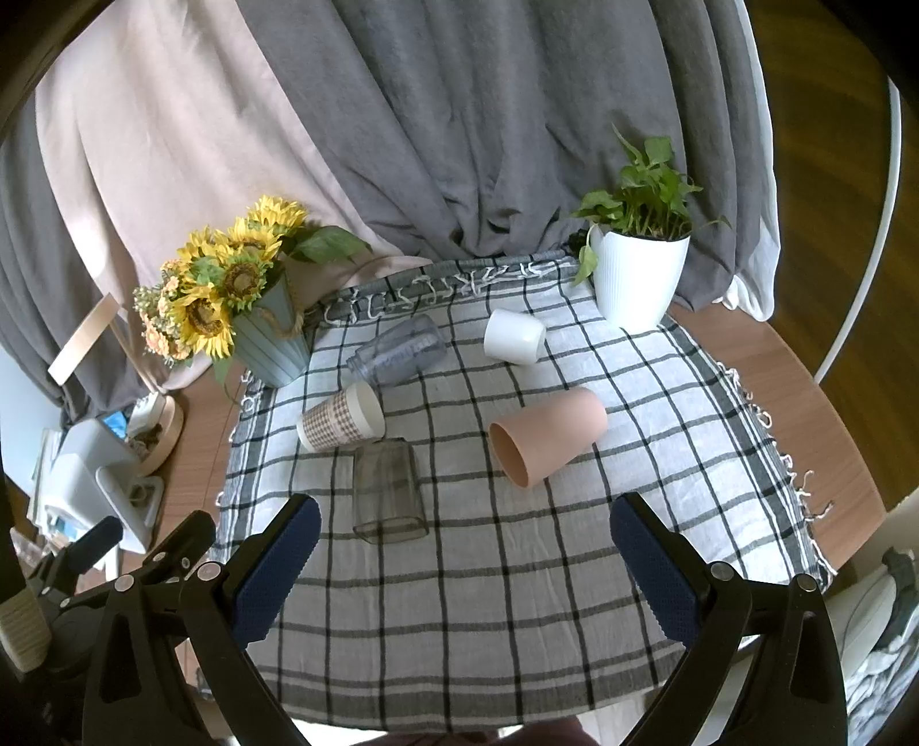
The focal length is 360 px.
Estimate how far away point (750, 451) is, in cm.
31.2
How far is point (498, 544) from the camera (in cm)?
31.6
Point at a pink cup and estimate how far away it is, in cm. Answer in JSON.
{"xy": [546, 437], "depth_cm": 31.4}
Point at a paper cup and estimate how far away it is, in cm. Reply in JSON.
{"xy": [339, 417], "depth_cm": 38.0}
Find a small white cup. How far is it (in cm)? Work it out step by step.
Pixel: (513, 336)
Endpoints: (485, 331), (544, 343)
Apparent size = sqrt((544 - 485)**2 + (343 - 331)**2) = 60 px
Real size ~ 7.5 cm
Distance = focal length * real size / apparent size = 360 * 7.5 / 60 = 45.0 cm
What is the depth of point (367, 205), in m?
0.532
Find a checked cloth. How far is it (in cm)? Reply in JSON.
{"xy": [517, 602], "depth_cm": 27.6}
